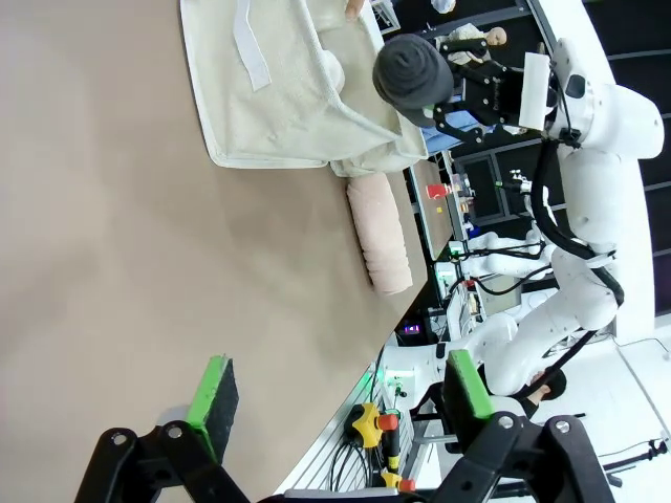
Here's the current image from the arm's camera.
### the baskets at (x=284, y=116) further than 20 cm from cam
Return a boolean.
true

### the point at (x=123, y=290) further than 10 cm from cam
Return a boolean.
true

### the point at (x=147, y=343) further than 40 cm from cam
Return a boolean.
false

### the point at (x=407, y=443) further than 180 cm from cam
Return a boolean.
false

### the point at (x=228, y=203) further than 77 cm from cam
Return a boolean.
false

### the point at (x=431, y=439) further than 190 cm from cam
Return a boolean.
false

